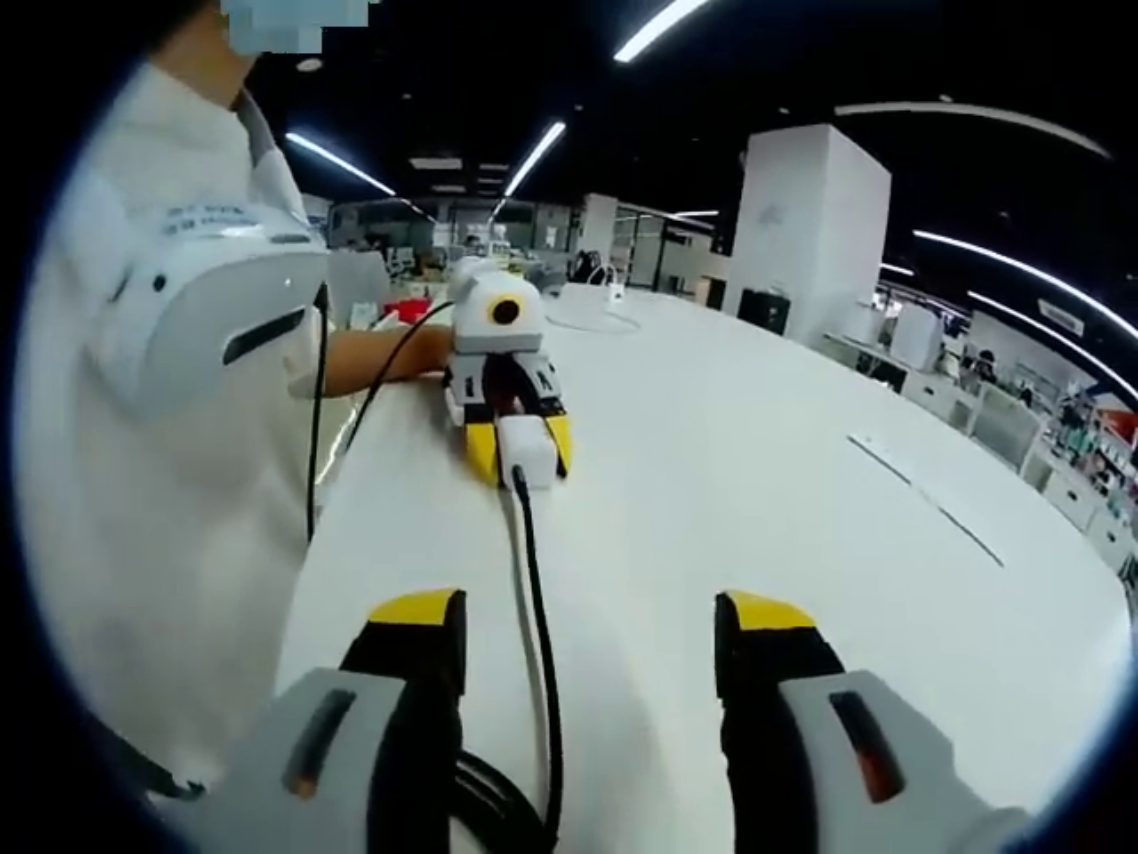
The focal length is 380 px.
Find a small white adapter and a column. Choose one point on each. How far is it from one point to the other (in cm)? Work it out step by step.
Small white adapter: pixel (527, 445), depth ≈ 24.8 cm
Column: pixel (815, 194), depth ≈ 212.8 cm
Gap in the image plane ≈ 264.4 cm
Depth gap = 212.8 - 24.8 = 188.0 cm
Distance = sqrt(gap in the image plane^2 + depth gap^2) = sqrt(264.4^2 + 188.0^2) = 324.4 cm
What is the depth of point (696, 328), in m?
1.026
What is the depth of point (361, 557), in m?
0.174
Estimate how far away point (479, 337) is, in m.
0.303
